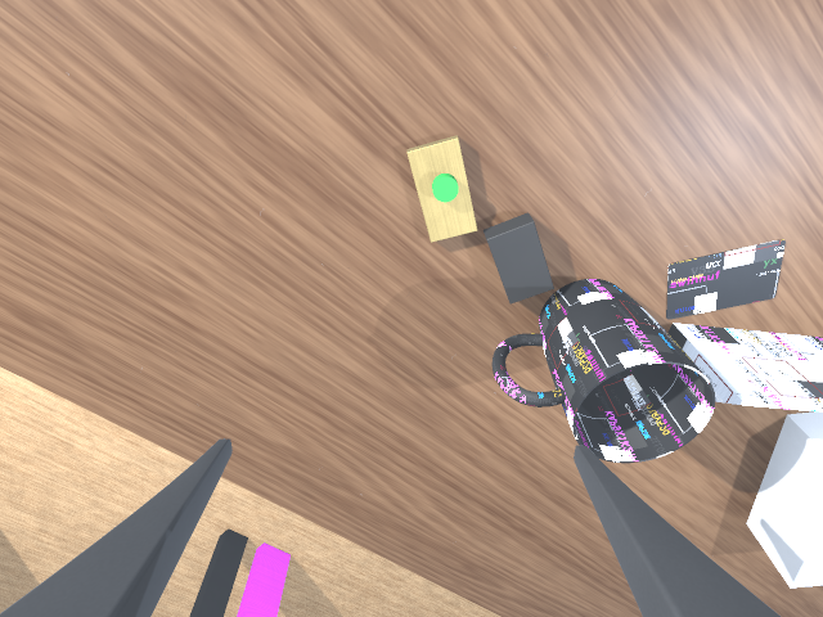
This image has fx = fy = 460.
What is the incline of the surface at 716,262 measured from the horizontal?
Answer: 0 deg
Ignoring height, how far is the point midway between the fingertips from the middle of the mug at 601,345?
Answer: 0.178 metres
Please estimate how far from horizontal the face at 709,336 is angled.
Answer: 90 deg
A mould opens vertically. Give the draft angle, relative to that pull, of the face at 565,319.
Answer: 4 deg
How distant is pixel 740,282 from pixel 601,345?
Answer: 0.168 metres
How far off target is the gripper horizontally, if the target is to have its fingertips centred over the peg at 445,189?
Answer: 0.031 metres
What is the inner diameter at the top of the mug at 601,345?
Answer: 0.084 metres
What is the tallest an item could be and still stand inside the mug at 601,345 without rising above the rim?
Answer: 0.107 metres
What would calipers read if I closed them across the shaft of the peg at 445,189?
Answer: 0.018 metres
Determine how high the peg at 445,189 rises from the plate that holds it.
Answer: 0.008 metres
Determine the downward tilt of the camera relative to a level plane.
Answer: 59 deg
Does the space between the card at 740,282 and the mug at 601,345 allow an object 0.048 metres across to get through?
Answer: no
